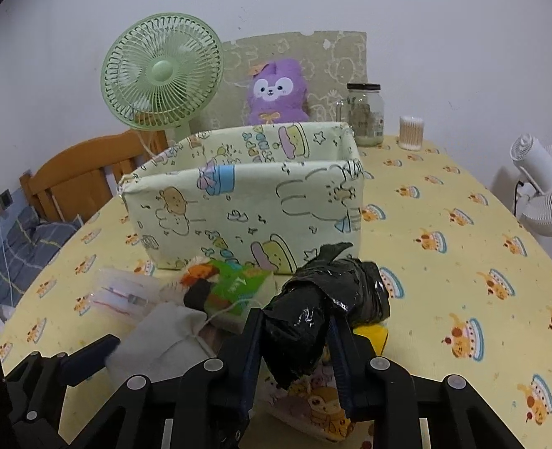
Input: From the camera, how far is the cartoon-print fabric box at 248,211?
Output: 18.0cm
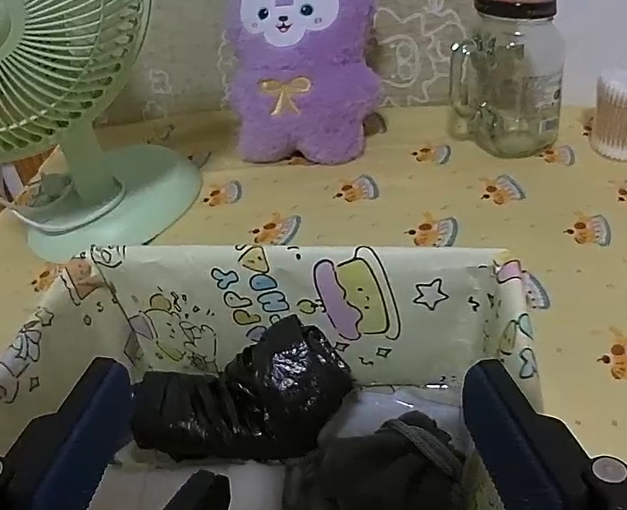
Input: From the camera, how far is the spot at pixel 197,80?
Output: 53.1cm
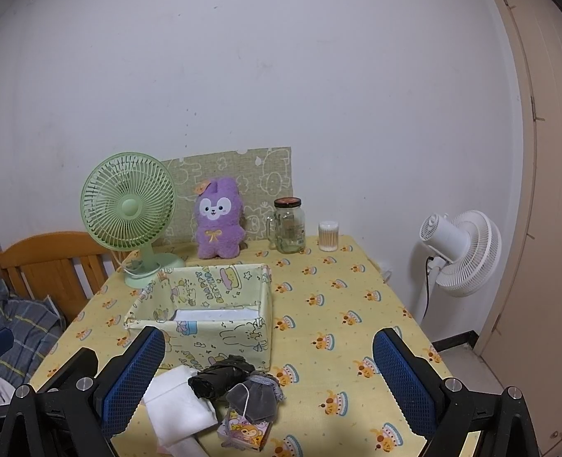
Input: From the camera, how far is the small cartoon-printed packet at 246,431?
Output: 20.4cm
